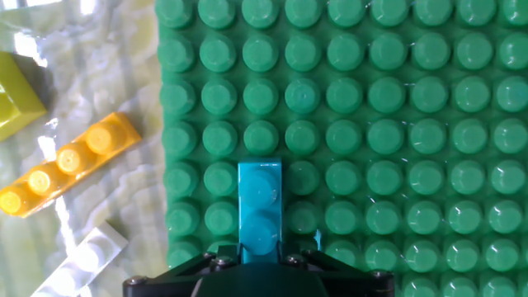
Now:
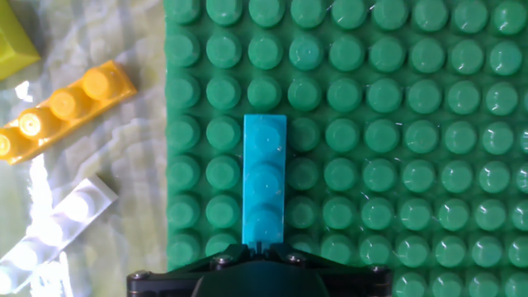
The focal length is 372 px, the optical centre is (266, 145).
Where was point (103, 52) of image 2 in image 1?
[107, 102]
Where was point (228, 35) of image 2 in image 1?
[223, 82]
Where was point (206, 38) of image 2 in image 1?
[201, 85]
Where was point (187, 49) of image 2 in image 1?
[182, 99]
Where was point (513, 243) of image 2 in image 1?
out of view
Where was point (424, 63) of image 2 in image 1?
[426, 102]
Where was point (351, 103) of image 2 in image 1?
[350, 146]
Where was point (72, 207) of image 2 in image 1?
[83, 258]
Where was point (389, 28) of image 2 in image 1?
[388, 68]
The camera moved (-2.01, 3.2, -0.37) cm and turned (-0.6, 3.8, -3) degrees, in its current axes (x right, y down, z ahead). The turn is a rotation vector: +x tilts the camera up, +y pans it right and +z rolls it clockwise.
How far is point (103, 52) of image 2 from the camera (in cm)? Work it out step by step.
In image 1: (107, 102)
Lens distortion: small
With the camera's turn undone = (107, 102) rotated by (0.6, -3.8, 3) degrees = (79, 87)
Disparity in y = 87 - 52 = 35 px
Pixels from centre = 87 - 145 = -58 px
Depth = (focal length * move down - pixels from centre * move ahead) / disparity = (372 * 3.2 - (-58) * (-0.37)) / 35 = (1190.4 - 21.46) / 35 = 1168.94 / 35 = 33.4 cm
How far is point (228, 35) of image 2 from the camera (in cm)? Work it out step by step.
In image 1: (223, 82)
Lens distortion: small
With the camera's turn undone = (223, 82) rotated by (0.6, -3.8, 3) degrees = (201, 75)
Disparity in y = 75 - 35 = 40 px
Pixels from centre = 75 - 145 = -70 px
Depth = (focal length * move down - pixels from centre * move ahead) / disparity = (372 * 3.2 - (-70) * (-0.37)) / 40 = (1190.4 - 25.9) / 40 = 1164.5 / 40 = 29.1 cm
